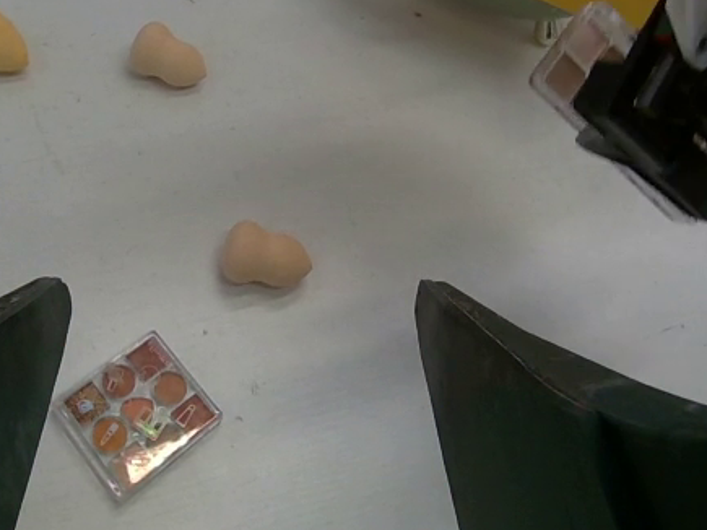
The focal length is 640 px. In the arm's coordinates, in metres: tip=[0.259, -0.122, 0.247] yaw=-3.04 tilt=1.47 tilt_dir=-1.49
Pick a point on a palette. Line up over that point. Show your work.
Palette: pixel (138, 412)
Spot straight below the gripper: (171, 488)
Error right in the picture ≈ -0.021 m
Error up in the picture ≈ 0.039 m
Picture right, in the arm's axes = (cos(yaw), sin(yaw)) = (cos(-3.04), sin(-3.04)) = (-0.995, -0.101)
Picture up, in the arm's axes = (-sin(yaw), cos(yaw)) = (0.101, -0.995)
Move = error right * picture right + error up * picture up = -0.021 * (-0.995, -0.101) + 0.039 * (0.101, -0.995) = (0.025, -0.037) m
Target = tip + move = (0.259, -0.122) + (0.025, -0.037) = (0.284, -0.159) m
Length of the move = sqrt(0.025^2 + (-0.037)^2) = 0.045 m
Lined up to begin with (within 0.02 m)? 0.045 >= 0.02, so no
